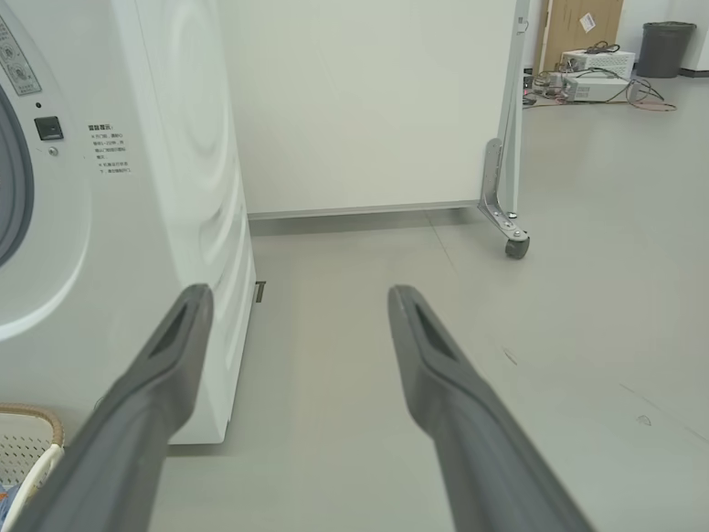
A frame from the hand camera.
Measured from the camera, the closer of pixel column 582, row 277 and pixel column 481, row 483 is pixel column 481, row 483.
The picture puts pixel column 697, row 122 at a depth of 209.3 cm.
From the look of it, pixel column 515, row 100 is 110.5 cm from the camera.
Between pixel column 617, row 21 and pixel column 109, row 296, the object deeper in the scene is pixel column 617, row 21.
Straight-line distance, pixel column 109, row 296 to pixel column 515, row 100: 98.9 cm.
